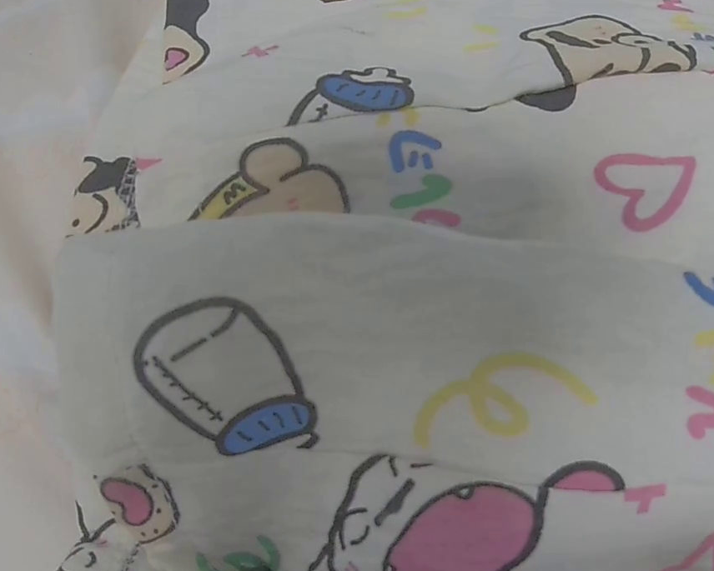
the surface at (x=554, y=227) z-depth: 78 millimetres
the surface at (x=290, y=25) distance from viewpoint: 118 millimetres
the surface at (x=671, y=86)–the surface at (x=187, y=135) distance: 115 millimetres
